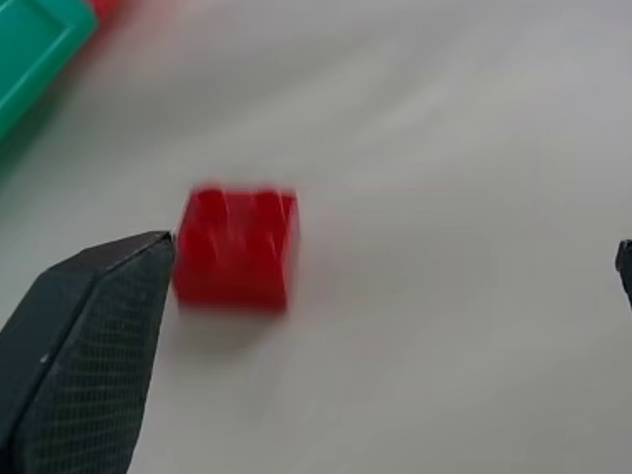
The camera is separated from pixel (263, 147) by 23.1 cm.
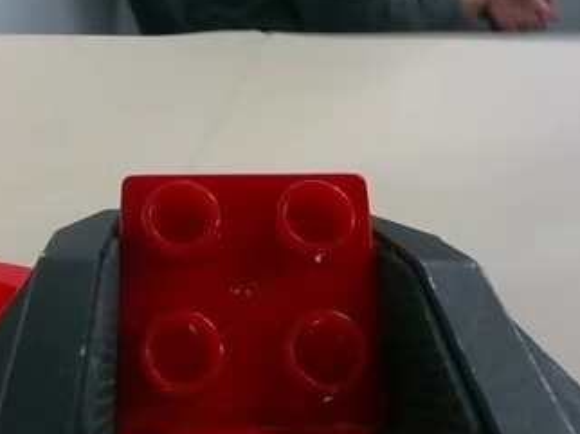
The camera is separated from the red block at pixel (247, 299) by 8.6 cm.
